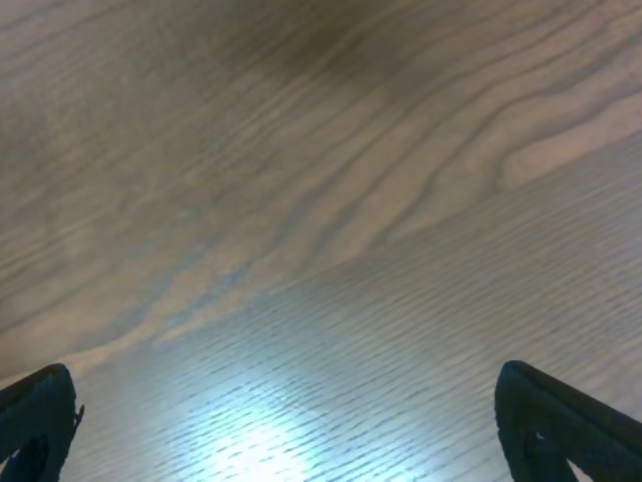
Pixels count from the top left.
Out of the surface at [88, 421] and the surface at [54, 447], closest to the camera is the surface at [54, 447].
The depth at the surface at [90, 264] is 25 cm.
In camera coordinates, the surface at [210, 437] has a depth of 26 cm.
Seen from the camera, the surface at [218, 75] lies at a depth of 25 cm.
